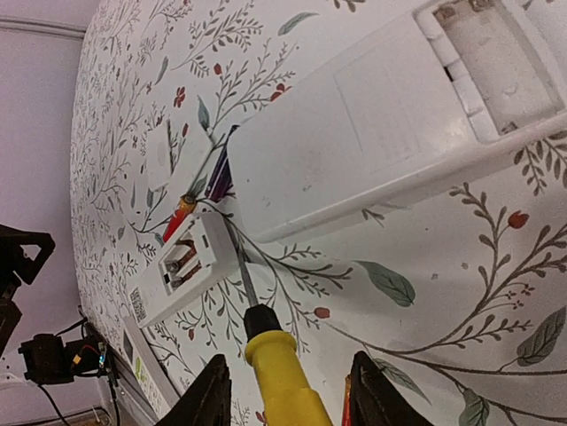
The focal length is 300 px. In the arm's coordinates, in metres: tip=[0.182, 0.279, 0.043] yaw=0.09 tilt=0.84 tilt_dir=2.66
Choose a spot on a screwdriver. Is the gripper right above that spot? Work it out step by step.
Screwdriver: at (292, 404)
Spot straight below the gripper: (344, 333)
Offset right in the image: about 0.017 m, after correcting for the viewing angle (in raw pixels, the point is left of the landing spot)
Offset up in the image: about 0.002 m
Image right, in the arm's axes = (cos(yaw), sin(yaw)) = (cos(0.09), sin(0.09)) = (0.996, 0.090)
Image up, in the arm's axes = (-sin(yaw), cos(yaw)) = (-0.090, 0.996)
Move = offset right * image right + offset up * image up = 0.017 * (0.996, 0.090) + 0.002 * (-0.090, 0.996) = (0.017, 0.004) m
Goal = tip + move = (0.182, 0.279) + (0.017, 0.004) = (0.199, 0.283) m
Distance to move = sqrt(0.017^2 + 0.004^2) = 0.017 m
Lined up (within 0.02 m)? 0.017 < 0.02, so yes
